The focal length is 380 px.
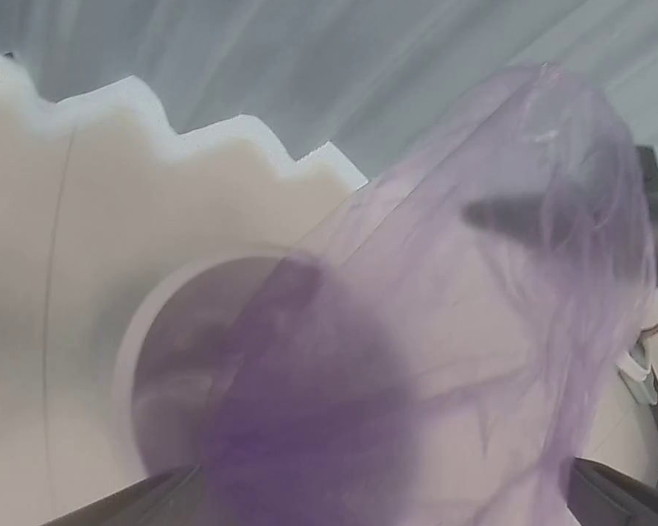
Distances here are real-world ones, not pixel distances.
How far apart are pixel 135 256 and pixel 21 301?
5.81 inches

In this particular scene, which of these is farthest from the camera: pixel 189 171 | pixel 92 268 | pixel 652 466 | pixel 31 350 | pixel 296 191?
pixel 652 466

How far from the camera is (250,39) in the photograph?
0.460 metres

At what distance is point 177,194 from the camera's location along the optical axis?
0.544 meters

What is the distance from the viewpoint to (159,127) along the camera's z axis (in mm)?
578

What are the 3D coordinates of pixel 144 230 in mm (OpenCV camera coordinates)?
(-245, -45, 488)

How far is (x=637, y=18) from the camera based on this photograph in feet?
1.607

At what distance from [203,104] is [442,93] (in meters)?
0.410

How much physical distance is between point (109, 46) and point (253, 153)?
0.302 metres

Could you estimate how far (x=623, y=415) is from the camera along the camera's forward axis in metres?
1.139

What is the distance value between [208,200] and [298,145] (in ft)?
0.641

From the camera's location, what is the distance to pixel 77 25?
1.202 ft

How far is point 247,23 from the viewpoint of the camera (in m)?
0.420

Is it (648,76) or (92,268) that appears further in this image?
(648,76)

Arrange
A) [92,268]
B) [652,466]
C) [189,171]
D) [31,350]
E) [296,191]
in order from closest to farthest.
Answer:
1. [31,350]
2. [92,268]
3. [189,171]
4. [296,191]
5. [652,466]

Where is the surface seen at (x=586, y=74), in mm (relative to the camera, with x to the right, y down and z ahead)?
(490, -377, 602)

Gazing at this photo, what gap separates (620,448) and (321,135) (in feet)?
4.467

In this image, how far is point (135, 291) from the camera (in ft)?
1.446

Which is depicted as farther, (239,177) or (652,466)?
(652,466)

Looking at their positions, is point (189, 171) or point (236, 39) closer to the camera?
point (236, 39)

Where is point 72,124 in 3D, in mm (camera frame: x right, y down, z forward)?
(-373, -200, 486)

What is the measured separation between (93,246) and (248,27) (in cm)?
32.5

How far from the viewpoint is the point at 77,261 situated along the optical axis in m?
0.413
